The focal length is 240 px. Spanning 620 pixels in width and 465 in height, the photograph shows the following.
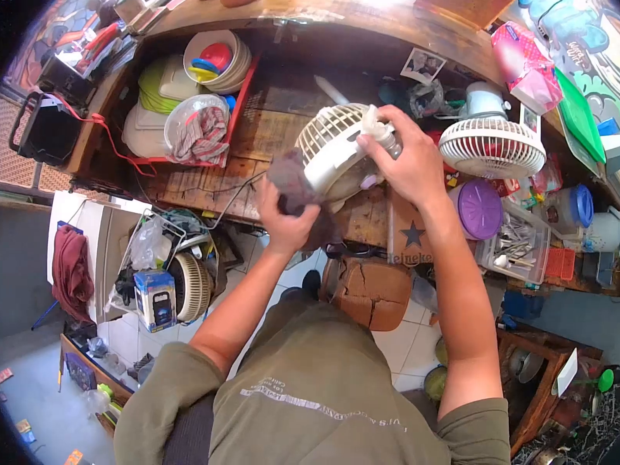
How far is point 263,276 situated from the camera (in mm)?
375

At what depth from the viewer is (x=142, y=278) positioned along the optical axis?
0.597 meters

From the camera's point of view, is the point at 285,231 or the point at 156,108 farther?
the point at 156,108

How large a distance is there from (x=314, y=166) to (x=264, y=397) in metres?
0.305

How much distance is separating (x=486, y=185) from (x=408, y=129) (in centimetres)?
35.5

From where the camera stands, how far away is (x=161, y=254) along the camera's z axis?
68.0 cm

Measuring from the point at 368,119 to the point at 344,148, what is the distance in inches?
2.19

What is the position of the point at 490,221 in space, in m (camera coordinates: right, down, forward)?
(0.423, -0.029, 0.444)

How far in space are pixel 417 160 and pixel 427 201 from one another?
0.175ft

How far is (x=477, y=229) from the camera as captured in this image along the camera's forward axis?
1.452ft

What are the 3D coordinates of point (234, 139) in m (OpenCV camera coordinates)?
(-0.203, -0.246, 0.575)

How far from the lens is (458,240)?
26.5 centimetres

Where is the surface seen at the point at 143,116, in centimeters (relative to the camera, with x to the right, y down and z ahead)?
(-41.7, -28.5, 42.9)

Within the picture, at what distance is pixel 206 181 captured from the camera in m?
0.574

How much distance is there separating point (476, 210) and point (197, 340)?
0.619 meters

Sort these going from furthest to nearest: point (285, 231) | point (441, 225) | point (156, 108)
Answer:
point (156, 108), point (285, 231), point (441, 225)

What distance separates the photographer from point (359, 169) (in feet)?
1.322

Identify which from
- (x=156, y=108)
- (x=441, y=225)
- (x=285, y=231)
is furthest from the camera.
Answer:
(x=156, y=108)

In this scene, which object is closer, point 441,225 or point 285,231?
point 441,225

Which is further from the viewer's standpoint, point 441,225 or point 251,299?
point 251,299

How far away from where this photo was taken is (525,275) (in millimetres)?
523

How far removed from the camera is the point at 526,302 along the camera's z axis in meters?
1.135

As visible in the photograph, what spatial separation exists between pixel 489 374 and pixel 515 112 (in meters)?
0.480
